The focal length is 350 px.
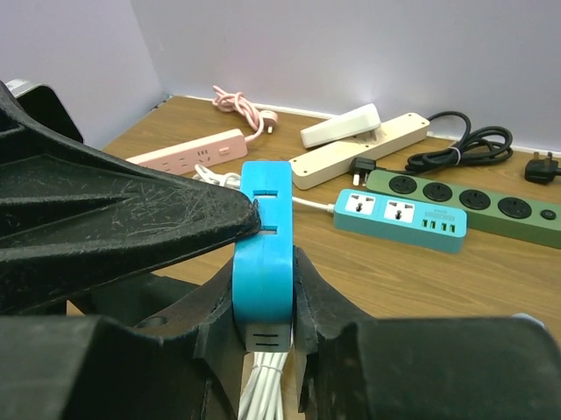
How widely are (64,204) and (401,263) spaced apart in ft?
1.27

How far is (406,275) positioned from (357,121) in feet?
0.82

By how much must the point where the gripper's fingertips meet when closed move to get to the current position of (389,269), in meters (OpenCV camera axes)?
(0.133, 0.049, 0.263)

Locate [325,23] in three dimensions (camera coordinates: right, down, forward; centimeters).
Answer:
(7.2, -31.5, 57.1)

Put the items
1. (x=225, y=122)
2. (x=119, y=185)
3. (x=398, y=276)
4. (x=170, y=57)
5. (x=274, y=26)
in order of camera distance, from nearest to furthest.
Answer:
(x=119, y=185) < (x=398, y=276) < (x=274, y=26) < (x=225, y=122) < (x=170, y=57)

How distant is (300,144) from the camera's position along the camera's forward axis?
61.6 cm

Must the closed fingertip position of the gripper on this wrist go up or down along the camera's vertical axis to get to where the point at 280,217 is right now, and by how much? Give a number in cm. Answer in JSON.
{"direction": "up", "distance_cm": 1.8}

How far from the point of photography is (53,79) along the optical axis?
2.052ft

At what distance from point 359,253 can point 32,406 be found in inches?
16.62

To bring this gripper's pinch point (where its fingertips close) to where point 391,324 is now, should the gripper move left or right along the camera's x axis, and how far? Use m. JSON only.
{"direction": "right", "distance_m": 0.016}

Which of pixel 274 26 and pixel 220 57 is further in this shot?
pixel 220 57

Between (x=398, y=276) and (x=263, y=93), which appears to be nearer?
(x=398, y=276)

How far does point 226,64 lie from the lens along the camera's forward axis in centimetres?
71.7

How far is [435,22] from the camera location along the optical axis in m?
0.50

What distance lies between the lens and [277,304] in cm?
8.8

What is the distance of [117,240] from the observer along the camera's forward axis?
0.09 meters

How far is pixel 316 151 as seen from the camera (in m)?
0.54

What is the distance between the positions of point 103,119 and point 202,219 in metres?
0.76

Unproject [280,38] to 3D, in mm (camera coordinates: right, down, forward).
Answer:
(-4, -317, 627)

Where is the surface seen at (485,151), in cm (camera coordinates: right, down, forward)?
(31.6, -9.5, 53.4)

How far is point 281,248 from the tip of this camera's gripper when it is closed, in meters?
0.05

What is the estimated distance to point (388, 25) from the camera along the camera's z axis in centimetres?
52.9

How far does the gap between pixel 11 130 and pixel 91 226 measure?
2.03 inches

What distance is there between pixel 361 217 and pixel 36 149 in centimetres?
37.2

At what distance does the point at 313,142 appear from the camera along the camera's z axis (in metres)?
0.58

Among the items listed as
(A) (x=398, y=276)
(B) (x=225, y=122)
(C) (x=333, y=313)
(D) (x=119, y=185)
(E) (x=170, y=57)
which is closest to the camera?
(C) (x=333, y=313)

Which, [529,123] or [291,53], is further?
[291,53]
